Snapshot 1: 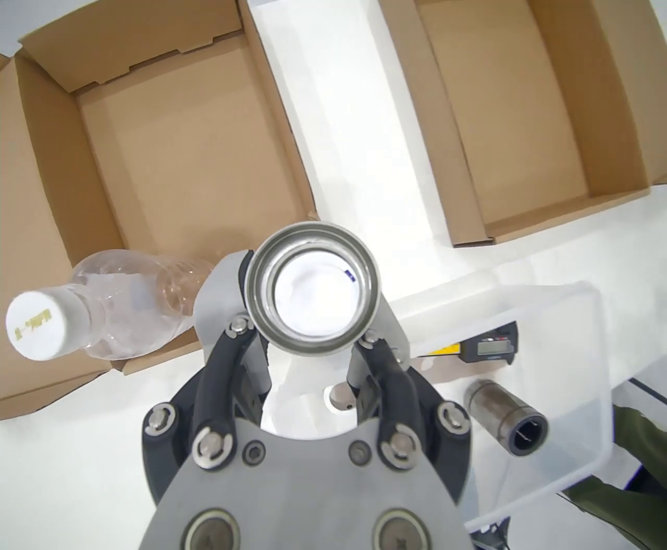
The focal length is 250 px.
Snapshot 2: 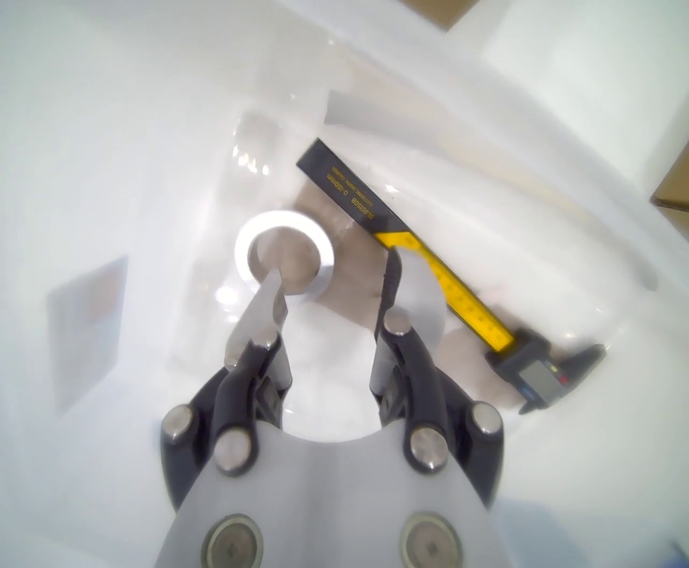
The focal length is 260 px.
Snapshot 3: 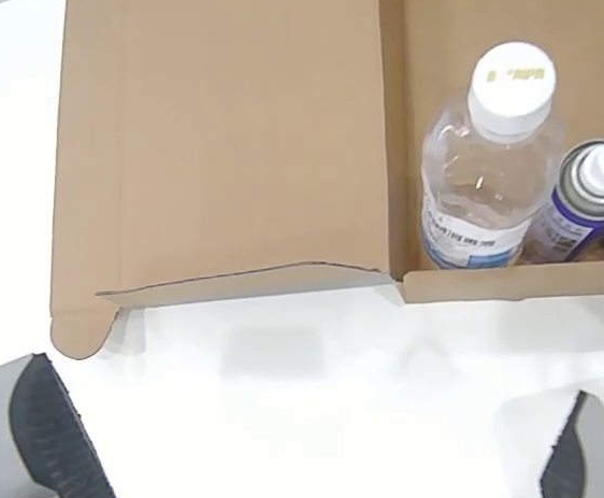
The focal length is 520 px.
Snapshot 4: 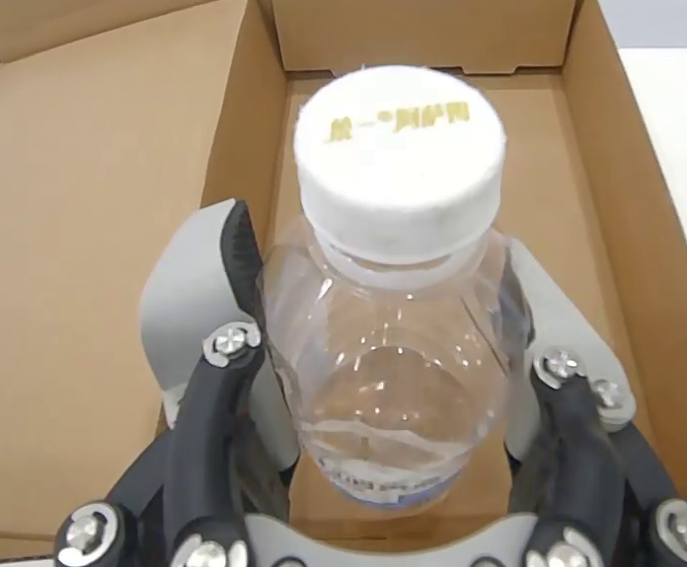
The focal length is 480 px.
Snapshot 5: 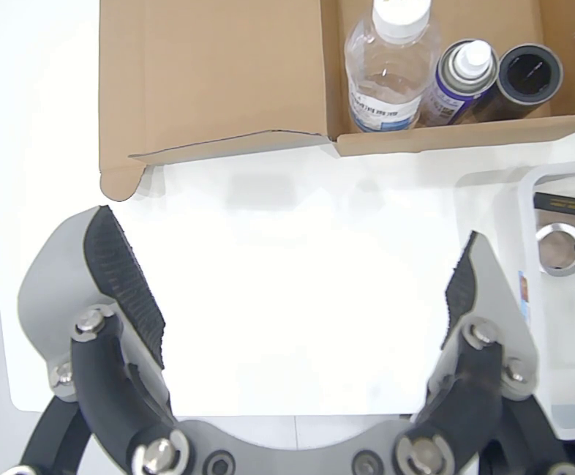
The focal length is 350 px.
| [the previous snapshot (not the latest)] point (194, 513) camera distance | 7.3 centimetres |
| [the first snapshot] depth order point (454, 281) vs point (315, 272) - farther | Point (454, 281) |
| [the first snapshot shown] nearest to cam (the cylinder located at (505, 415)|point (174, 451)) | Point (174, 451) |
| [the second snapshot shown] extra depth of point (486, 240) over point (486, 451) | 8.2 centimetres |
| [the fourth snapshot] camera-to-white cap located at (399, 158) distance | 7.9 centimetres |
